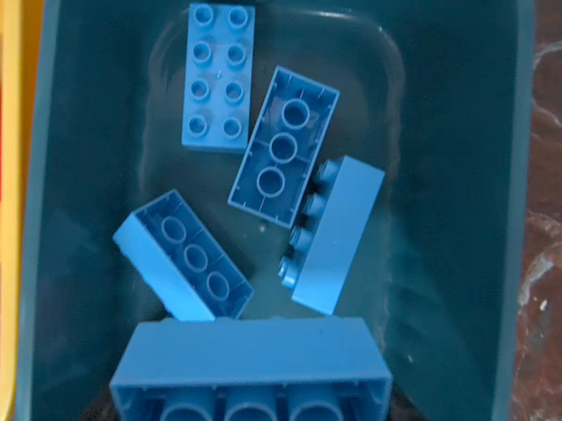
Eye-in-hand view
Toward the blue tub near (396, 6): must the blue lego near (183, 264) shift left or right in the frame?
right
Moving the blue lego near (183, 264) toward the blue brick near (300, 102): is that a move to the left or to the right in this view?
right
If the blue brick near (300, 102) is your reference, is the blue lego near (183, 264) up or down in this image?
down
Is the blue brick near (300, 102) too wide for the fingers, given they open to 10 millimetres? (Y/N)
Y
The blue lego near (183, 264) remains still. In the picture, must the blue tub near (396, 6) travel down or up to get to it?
down
